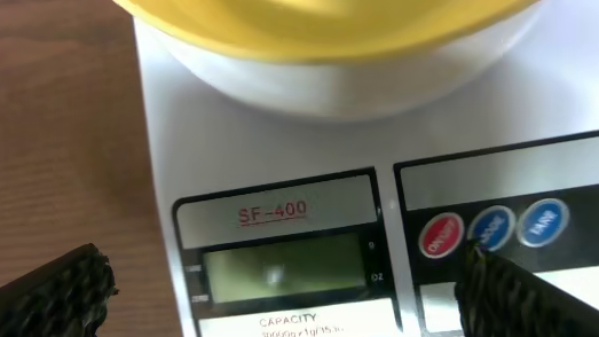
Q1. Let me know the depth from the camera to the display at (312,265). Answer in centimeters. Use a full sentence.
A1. The distance from the camera to the display at (312,265) is 12 cm.

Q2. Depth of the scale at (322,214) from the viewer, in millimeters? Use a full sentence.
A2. The estimated depth of the scale at (322,214) from the camera is 117 mm.

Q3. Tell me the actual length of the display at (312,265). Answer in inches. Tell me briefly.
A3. Lengthwise, the display at (312,265) comes in at around 2 in.

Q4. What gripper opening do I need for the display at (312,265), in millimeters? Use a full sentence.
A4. A grasp on the display at (312,265) requires a jaw opening of about 17 mm.

